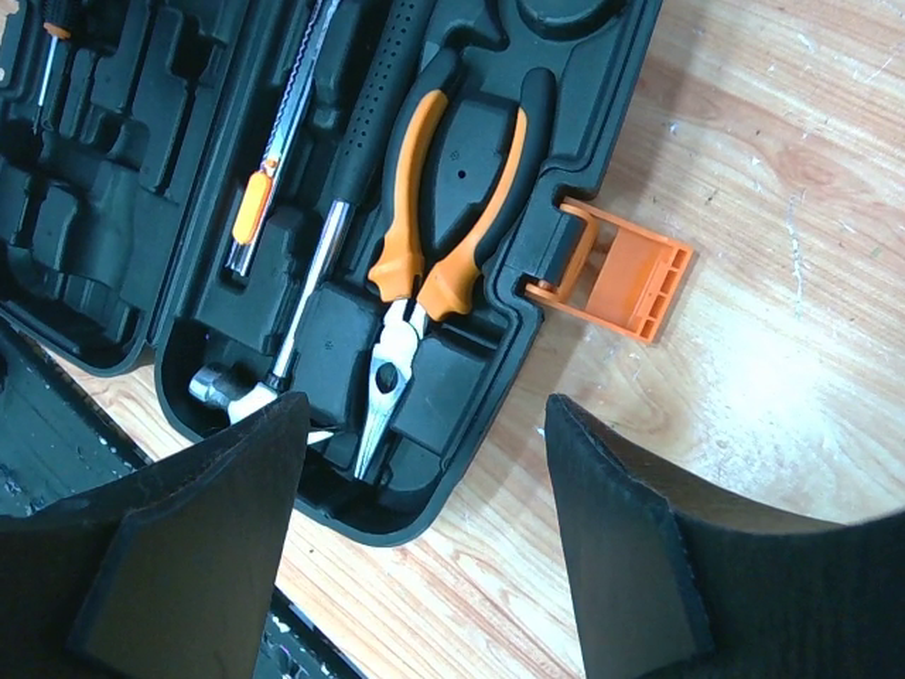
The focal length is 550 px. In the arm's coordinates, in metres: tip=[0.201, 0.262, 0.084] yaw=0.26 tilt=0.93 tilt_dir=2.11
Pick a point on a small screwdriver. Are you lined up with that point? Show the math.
Small screwdriver: pixel (61, 24)
Going straight down, the gripper lands at: (471, 395)
Gap right in the picture ≈ -0.208 m
Gap up in the picture ≈ 0.170 m
Picture right, in the arm's axes = (cos(yaw), sin(yaw)) = (cos(0.26), sin(0.26)) = (0.966, 0.257)
Picture up, in the arm's axes = (-sin(yaw), cos(yaw)) = (-0.257, 0.966)
Move = gap right × picture right + gap up × picture up = -0.208 × (0.966, 0.257) + 0.170 × (-0.257, 0.966) = (-0.245, 0.111) m
Goal = tip + move = (0.201, 0.262) + (-0.245, 0.111) = (-0.044, 0.373) m
Distance to move = √((-0.245)² + 0.111²) = 0.269 m
Lined up (within 0.02 m)? 0.269 ≥ 0.02, so no
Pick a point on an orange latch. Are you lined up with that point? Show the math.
Orange latch: pixel (645, 262)
Going straight down, the gripper lands at: (471, 395)
Gap right in the picture ≈ 0.056 m
Gap up in the picture ≈ 0.045 m
Picture right, in the arm's axes = (cos(yaw), sin(yaw)) = (cos(0.26), sin(0.26)) = (0.966, 0.257)
Picture up, in the arm's axes = (-sin(yaw), cos(yaw)) = (-0.257, 0.966)
Move = gap right × picture right + gap up × picture up = 0.056 × (0.966, 0.257) + 0.045 × (-0.257, 0.966) = (0.043, 0.058) m
Goal = tip + move = (0.201, 0.262) + (0.043, 0.058) = (0.244, 0.320) m
Distance to move = √(0.043² + 0.058²) = 0.072 m
Lined up (within 0.02 m)? 0.072 ≥ 0.02, so no
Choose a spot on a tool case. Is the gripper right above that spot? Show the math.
Tool case: pixel (120, 198)
Going straight down, the gripper lands at: (471, 395)
Gap right in the picture ≈ -0.184 m
Gap up in the picture ≈ 0.087 m
Picture right, in the arm's axes = (cos(yaw), sin(yaw)) = (cos(0.26), sin(0.26)) = (0.966, 0.257)
Picture up, in the arm's axes = (-sin(yaw), cos(yaw)) = (-0.257, 0.966)
Move = gap right × picture right + gap up × picture up = -0.184 × (0.966, 0.257) + 0.087 × (-0.257, 0.966) = (-0.200, 0.037) m
Goal = tip + move = (0.201, 0.262) + (-0.200, 0.037) = (0.001, 0.299) m
Distance to move = √((-0.200)² + 0.037²) = 0.203 m
Lined up (within 0.02 m)? 0.203 ≥ 0.02, so no
